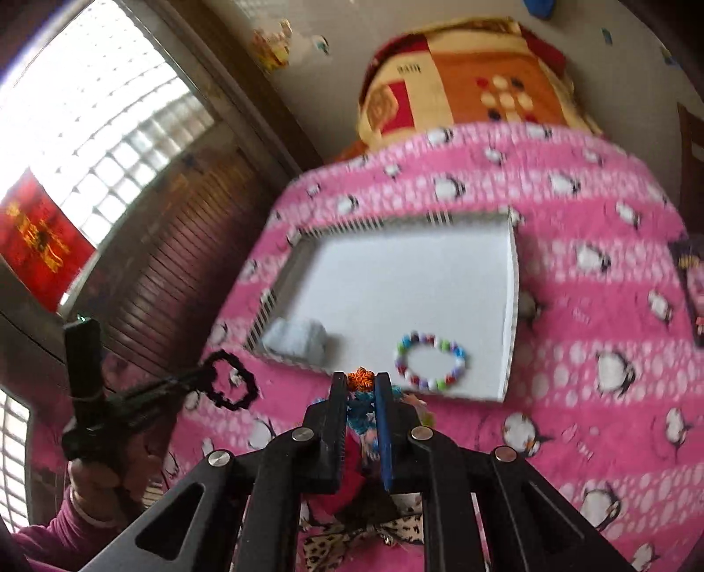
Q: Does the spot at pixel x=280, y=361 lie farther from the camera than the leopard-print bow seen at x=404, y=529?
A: Yep
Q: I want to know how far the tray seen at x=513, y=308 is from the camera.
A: 23.1 centimetres
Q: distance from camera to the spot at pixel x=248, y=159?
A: 65.8 centimetres
